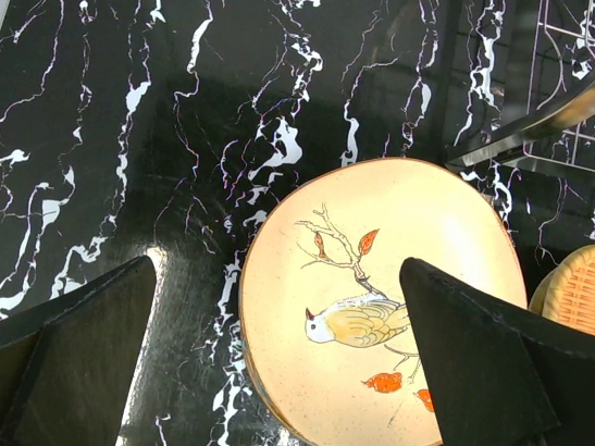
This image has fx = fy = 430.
Considering only the image's vertical axis, the way the woven plate near (591, 289) lies from the bird plate near (334, 368) is up.
To place the bird plate near (334, 368) at the woven plate near (591, 289), the robot would have to move it horizontally to the right in the image.
